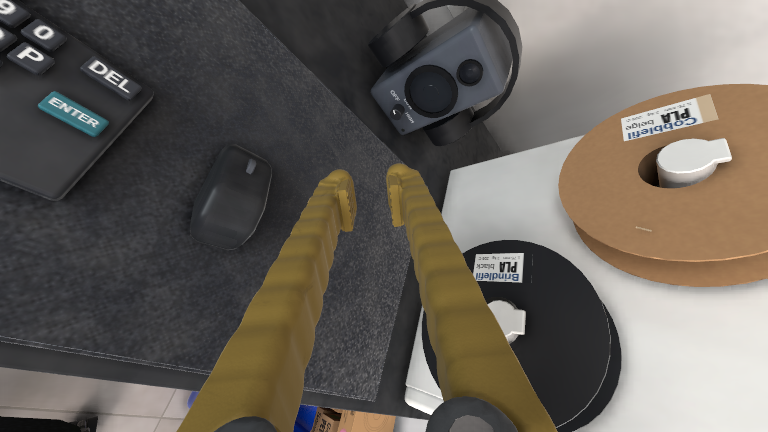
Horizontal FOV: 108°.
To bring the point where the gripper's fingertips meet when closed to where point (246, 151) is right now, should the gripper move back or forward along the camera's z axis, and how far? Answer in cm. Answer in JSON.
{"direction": "forward", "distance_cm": 5.5}

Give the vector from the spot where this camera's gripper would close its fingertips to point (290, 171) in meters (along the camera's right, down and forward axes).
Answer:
(-0.101, -0.034, 0.105)

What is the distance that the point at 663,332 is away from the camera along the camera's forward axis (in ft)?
0.895

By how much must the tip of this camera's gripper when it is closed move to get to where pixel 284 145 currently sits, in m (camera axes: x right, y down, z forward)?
(-0.108, -0.065, 0.103)

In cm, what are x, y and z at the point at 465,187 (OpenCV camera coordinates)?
(15.7, -5.5, 54.1)

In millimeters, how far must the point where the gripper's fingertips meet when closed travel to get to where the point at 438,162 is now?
382

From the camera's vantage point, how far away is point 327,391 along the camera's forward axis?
1.106 ft

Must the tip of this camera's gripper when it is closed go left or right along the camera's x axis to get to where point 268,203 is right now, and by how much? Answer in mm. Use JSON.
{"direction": "left", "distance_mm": 118}

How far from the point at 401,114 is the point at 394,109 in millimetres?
13

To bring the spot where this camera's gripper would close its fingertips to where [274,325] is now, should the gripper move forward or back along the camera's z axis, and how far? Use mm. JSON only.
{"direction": "back", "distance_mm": 144}

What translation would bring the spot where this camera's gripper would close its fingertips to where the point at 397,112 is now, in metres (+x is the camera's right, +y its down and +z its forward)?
(0.032, -0.142, 0.206)

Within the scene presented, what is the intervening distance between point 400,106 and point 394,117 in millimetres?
19

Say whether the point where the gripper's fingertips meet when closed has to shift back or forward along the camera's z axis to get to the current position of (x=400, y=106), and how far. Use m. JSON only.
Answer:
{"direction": "forward", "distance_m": 0.210}

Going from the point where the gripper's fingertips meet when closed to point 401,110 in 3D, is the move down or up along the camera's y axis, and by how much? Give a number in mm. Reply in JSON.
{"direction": "up", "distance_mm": 146}

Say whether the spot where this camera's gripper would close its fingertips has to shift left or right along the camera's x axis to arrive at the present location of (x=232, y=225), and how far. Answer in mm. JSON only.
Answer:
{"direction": "left", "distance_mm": 129}

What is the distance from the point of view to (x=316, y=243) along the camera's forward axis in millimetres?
136

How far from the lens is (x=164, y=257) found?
24.3 cm

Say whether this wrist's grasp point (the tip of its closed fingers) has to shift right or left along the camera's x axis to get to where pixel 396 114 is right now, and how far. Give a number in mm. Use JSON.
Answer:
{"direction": "right", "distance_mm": 30}

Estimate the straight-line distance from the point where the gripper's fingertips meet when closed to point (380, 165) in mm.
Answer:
228

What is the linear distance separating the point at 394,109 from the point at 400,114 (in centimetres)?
1.2
